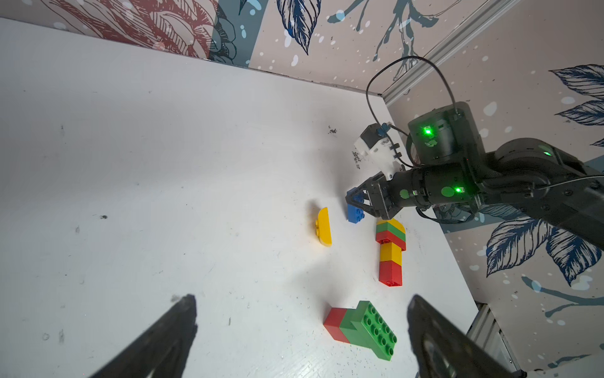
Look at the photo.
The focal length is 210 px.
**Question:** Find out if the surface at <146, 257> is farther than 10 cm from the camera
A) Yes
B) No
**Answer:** A

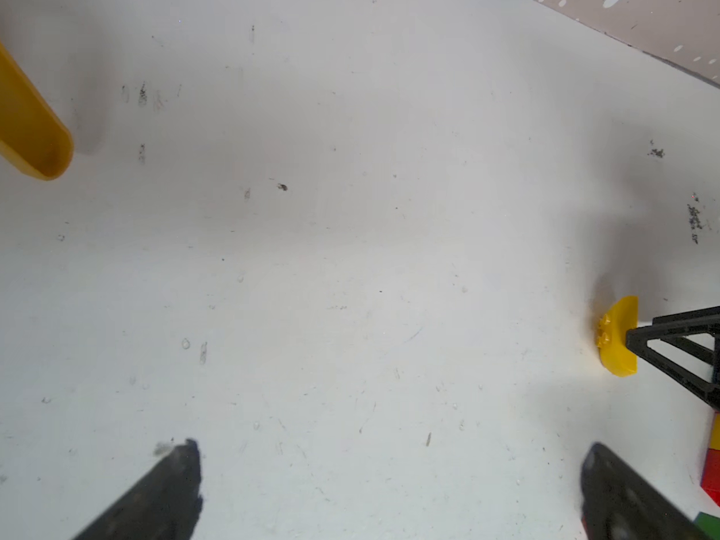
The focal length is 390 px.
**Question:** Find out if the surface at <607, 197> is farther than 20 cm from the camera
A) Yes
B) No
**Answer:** A

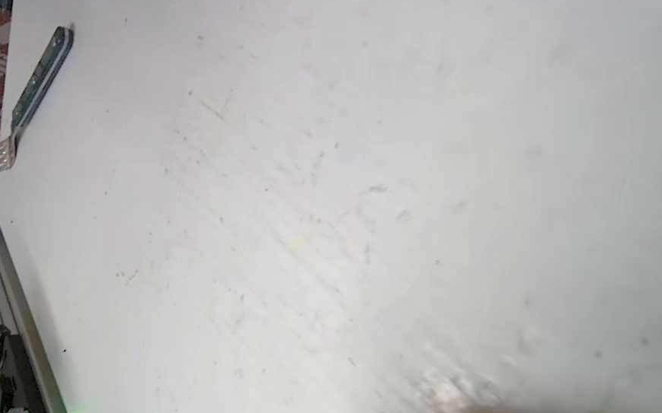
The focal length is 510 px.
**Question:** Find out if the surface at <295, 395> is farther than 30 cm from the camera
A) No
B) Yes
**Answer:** A

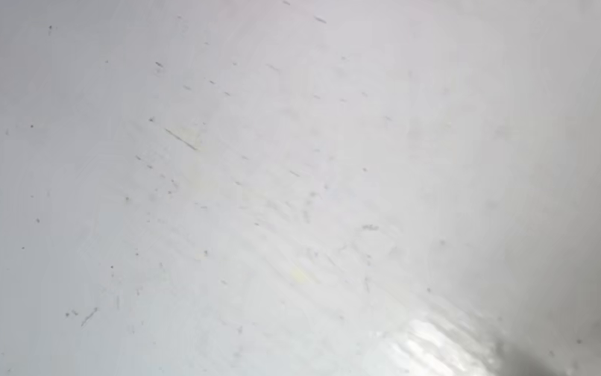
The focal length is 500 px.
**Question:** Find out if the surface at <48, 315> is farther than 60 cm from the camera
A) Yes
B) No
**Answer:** B

